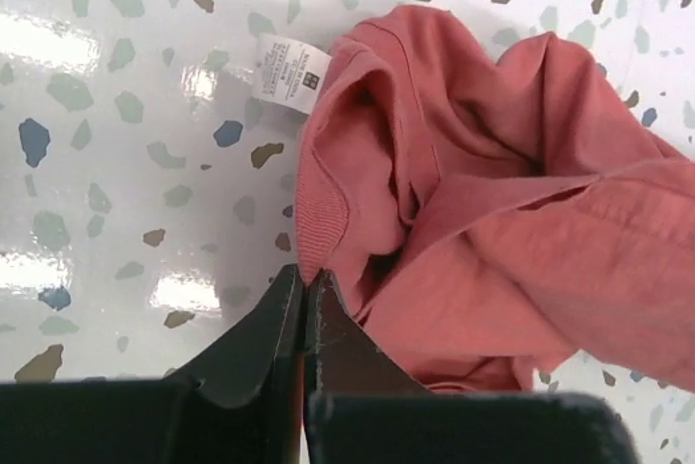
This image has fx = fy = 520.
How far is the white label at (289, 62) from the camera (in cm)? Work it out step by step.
Actual size ≈ 3.2 cm
Edges: (277, 104), (297, 40)
Size in the image = √((297 - 277)² + (104 - 40)²) = 67 px
Distance = focal length · actual size / size in the image = 520 · 3.2 / 67 = 24.8 cm
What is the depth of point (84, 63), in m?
0.238
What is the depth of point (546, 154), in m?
0.269
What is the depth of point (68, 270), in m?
0.246
